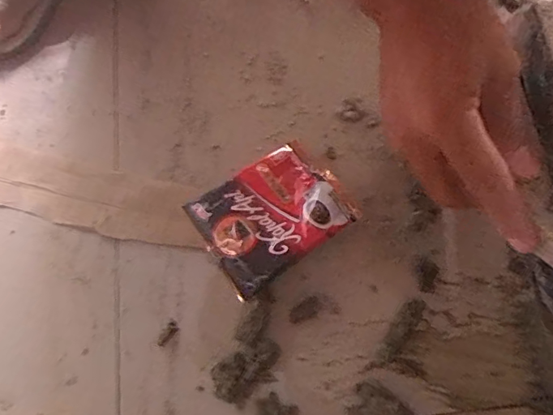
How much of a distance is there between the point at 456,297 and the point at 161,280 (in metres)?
0.22

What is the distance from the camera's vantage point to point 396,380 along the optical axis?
1.079 feet

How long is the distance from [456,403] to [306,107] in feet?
0.83

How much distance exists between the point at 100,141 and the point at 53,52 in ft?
0.31

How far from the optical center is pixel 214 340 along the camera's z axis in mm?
329

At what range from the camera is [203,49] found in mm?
415

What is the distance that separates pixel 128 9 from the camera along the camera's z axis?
424 mm

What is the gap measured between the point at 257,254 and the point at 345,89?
0.17m

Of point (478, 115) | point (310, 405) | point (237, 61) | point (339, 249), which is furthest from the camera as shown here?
point (237, 61)

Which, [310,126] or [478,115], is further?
[310,126]

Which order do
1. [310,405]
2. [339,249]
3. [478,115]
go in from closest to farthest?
[478,115], [310,405], [339,249]

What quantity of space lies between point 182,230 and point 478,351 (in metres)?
0.23

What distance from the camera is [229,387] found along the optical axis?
31.3 cm

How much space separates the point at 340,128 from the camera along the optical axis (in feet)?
1.30

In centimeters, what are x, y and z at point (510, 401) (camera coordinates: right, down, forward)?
(16.3, 13.6, 32.6)

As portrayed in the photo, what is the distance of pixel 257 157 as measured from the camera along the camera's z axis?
1.239 feet

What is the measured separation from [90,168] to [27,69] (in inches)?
4.26

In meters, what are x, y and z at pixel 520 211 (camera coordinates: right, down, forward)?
(0.128, 0.002, 0.247)

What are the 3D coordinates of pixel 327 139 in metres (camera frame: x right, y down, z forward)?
(0.042, -0.056, 0.389)

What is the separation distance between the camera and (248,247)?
335 mm

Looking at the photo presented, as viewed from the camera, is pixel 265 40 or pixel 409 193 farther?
pixel 265 40

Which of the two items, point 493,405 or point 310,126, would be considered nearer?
point 493,405

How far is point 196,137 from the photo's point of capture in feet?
1.26
